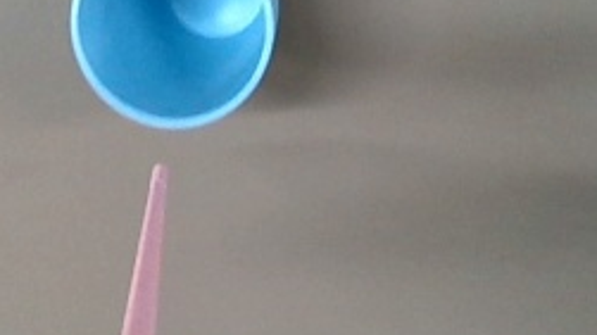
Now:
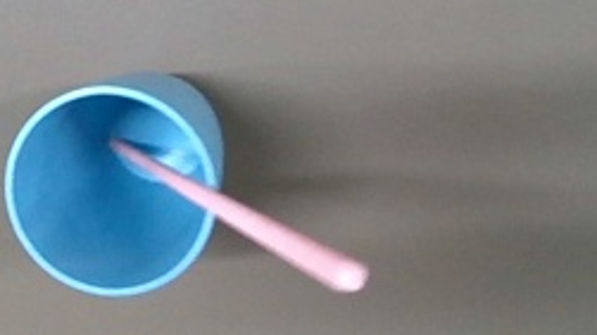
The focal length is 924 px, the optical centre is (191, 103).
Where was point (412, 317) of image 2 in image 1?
[464, 164]
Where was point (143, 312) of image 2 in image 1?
[202, 164]
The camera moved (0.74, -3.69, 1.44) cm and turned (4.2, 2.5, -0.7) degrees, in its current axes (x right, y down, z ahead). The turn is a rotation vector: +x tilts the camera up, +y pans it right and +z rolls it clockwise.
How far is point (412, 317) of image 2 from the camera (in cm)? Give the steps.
Same point in image 1: (464, 164)
Lens distortion: small
Without the rotation = (464, 164) rotated by (-4.2, -2.5, 0.7) degrees = (421, 234)
Parallax in y = 234 − 317 = -83 px
Pixels from centre = 234 − 103 = 131 px
Depth = (focal length × move down − pixels from centre × move ahead) / parallax = (924 × (-3.69) − 131 × 1.44) / (-83) = (-3409.56 − 188.64) / (-83) = -3598.2 / (-83) = 43.4 cm
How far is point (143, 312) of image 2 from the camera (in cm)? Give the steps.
Same point in image 1: (202, 164)
Lens distortion: small
Without the rotation = (202, 164) rotated by (-4.2, -2.5, 0.7) degrees = (160, 232)
Parallax in y = 232 − 312 = -80 px
Pixels from centre = 232 − 103 = 129 px
Depth = (focal length × move down − pixels from centre × move ahead) / parallax = (924 × (-3.69) − 129 × 1.44) / (-80) = (-3409.56 − 185.76) / (-80) = -3595.32 / (-80) = 44.9 cm
